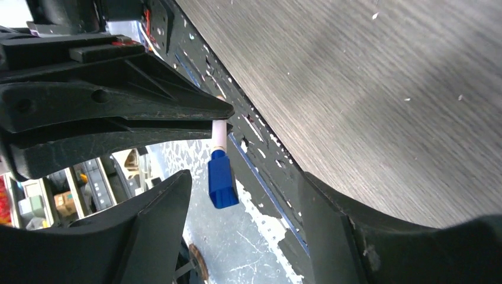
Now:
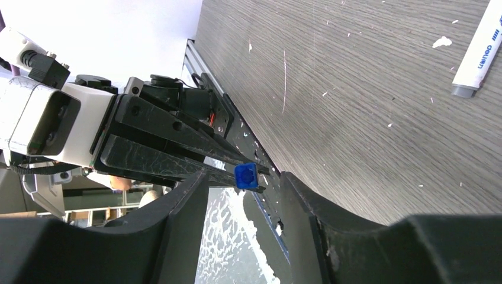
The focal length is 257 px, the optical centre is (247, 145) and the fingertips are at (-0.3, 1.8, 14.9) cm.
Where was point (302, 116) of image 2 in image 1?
[257, 7]
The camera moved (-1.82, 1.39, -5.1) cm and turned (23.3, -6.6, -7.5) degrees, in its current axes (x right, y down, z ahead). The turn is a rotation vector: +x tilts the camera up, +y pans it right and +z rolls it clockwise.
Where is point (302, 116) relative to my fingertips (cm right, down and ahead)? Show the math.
Same point in image 1: (257, 7)
Lens distortion: small, but the parallax is too slight for a reliable depth
Estimated depth ≈ 28.9 cm
Right of the camera = (x − centre x) × depth / focal length = (302 − 247) × 28.9 / 257 = 6.2 cm
Down from the camera = (y − centre y) × depth / focal length = (116 − 145) × 28.9 / 257 = -3.3 cm
Offset = (right, down, depth) − fingertips = (6.2, -3.3, 28.9) − (-0.3, 1.8, 14.9) = (6.5, -5.1, 14.0) cm
Between the fingers? no
